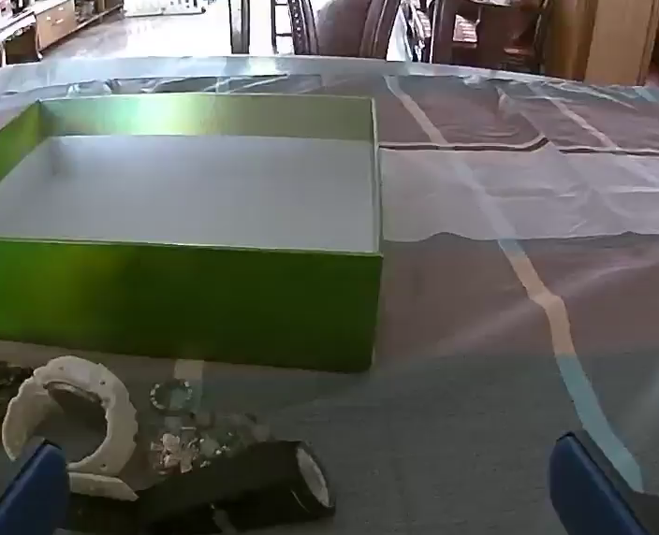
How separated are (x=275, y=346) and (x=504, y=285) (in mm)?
158

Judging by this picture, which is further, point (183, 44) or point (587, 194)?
point (183, 44)

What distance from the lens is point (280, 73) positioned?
2.273 ft

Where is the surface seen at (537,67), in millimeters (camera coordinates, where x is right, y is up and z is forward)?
(985, 941, 2485)

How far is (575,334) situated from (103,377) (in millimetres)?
261

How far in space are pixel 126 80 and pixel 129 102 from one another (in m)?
0.285

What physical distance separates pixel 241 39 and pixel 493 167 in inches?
27.61

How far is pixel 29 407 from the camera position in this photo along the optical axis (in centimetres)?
24.6

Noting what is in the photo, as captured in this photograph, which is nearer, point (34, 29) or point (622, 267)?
point (622, 267)

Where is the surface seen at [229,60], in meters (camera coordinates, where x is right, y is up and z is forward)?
(-0.133, 0.279, 0.734)

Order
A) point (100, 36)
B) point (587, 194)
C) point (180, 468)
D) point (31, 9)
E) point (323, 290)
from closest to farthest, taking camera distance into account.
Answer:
point (180, 468) < point (323, 290) < point (587, 194) < point (31, 9) < point (100, 36)

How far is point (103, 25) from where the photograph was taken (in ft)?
13.859

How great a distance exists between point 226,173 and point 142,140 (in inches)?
2.92

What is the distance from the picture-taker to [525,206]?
442mm

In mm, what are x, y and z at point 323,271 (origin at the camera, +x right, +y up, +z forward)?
(-3, -2, 258)

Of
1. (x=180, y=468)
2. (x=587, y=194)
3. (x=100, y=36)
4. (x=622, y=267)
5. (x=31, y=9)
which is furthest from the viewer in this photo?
(x=100, y=36)

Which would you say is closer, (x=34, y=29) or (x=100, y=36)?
(x=34, y=29)

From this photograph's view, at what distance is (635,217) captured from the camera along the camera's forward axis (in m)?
0.437

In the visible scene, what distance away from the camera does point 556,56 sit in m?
2.279

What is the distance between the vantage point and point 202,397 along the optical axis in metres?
0.277

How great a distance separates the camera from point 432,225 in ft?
1.354

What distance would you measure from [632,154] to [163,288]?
506 millimetres

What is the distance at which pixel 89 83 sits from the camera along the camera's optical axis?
0.662 meters
